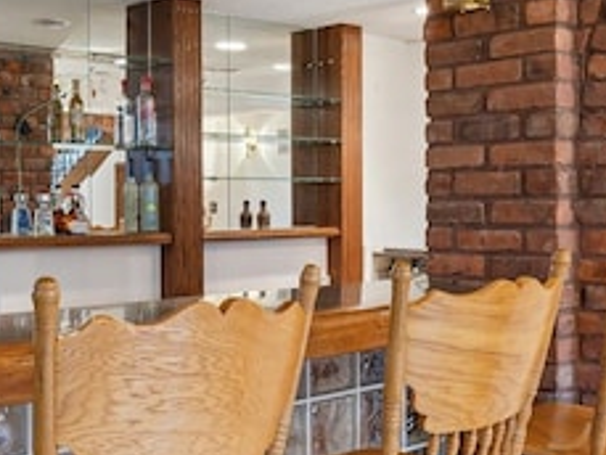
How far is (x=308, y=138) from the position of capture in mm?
5145

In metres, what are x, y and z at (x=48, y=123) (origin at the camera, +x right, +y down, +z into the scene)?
(-1.11, -0.46, 4.00)

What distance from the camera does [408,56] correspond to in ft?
18.6

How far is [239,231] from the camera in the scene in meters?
4.63

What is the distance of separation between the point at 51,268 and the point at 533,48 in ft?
7.00

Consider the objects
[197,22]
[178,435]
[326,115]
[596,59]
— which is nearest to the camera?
[178,435]

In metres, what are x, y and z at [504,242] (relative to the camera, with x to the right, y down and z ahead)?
(0.54, 0.04, 2.71)

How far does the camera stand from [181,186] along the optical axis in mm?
4171

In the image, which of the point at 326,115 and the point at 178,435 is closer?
the point at 178,435

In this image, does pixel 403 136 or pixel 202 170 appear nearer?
pixel 202 170

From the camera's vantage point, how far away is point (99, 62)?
417 centimetres

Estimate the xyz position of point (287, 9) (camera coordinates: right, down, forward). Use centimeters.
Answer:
(-9, -103, 446)

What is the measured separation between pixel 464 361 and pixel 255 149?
351 centimetres

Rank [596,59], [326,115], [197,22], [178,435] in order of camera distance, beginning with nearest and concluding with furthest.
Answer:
[178,435] → [596,59] → [197,22] → [326,115]

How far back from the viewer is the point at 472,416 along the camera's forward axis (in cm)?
164

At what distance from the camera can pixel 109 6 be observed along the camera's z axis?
4163 millimetres

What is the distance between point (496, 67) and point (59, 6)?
207 cm

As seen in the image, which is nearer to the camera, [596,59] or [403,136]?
[596,59]

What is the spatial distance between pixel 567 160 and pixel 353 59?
101 inches

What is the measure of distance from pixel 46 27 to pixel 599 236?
2486 millimetres

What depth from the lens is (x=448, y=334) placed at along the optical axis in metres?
1.61

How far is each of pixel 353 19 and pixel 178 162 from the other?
1318mm

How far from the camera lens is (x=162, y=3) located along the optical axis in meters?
4.14
